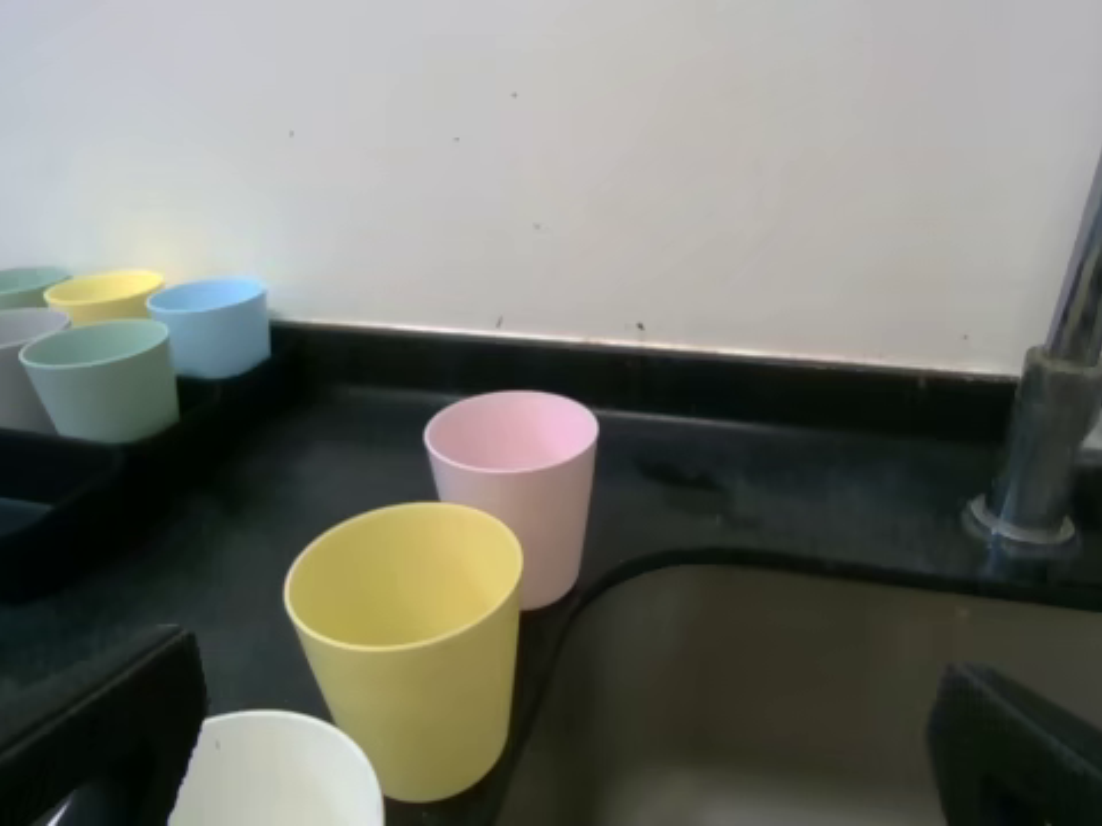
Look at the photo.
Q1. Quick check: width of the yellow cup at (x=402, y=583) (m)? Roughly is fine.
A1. It's about 0.07 meters across.

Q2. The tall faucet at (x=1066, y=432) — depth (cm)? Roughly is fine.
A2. Approximately 36 centimeters.

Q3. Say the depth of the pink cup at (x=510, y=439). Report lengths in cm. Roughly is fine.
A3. Depth: 36 centimeters.

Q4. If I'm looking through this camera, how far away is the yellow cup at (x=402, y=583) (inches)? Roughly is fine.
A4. Maybe 11 inches.

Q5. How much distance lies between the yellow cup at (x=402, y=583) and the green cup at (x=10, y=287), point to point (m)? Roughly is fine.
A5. roughly 0.48 meters

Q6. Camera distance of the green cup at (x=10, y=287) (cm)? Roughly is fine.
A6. Depth: 57 centimeters.

